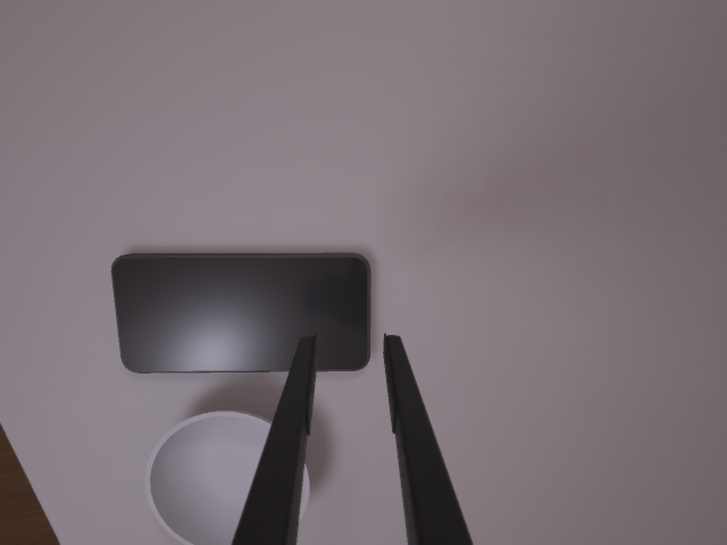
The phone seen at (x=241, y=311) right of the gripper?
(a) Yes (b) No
(b)
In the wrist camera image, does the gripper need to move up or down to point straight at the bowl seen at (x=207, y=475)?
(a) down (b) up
(a)
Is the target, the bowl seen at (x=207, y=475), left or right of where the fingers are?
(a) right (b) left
(b)
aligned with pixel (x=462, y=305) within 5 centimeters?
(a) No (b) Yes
(a)
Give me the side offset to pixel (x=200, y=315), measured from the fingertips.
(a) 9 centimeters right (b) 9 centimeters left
(b)
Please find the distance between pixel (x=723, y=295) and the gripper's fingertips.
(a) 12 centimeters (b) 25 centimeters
(b)
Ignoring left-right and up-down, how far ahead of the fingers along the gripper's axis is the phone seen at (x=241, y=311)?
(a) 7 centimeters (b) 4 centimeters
(a)
